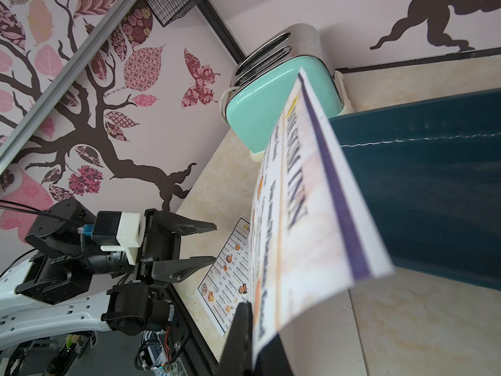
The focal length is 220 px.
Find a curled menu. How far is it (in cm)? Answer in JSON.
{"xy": [317, 249], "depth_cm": 5.7}
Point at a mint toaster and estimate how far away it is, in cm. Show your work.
Position in the image: (264, 77)
Edges: (222, 115), (328, 63)
Size in pixels = sqrt((328 - 222)**2 + (115 - 63)**2) = 118 px
Physical size ~ 24.9 cm
Depth = focal length * physical size / size in pixels = 220 * 24.9 / 118 = 46.4 cm
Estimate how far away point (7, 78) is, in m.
0.515
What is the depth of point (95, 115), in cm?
63.6
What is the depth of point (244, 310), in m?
0.085
